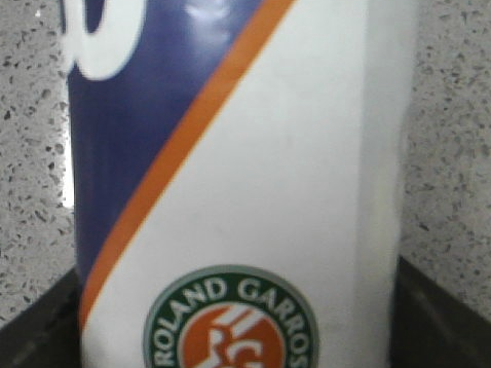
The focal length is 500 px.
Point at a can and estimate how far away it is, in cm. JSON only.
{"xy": [240, 49], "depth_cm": 6.5}
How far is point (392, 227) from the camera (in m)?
0.082
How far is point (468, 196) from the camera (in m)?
0.163
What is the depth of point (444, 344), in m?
0.074
